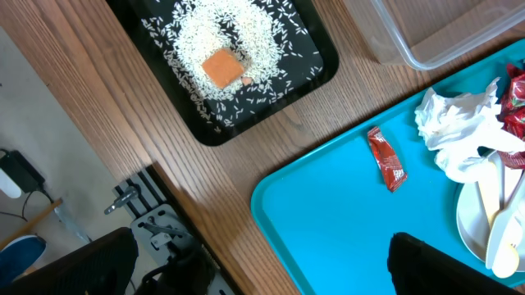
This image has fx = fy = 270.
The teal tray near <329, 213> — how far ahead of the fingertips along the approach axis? Estimated 21.9 centimetres.
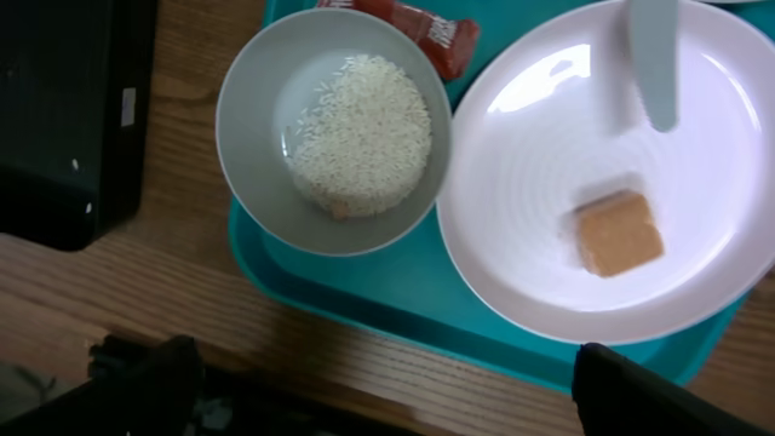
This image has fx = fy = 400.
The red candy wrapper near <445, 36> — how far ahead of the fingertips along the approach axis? Estimated 15.3 centimetres.
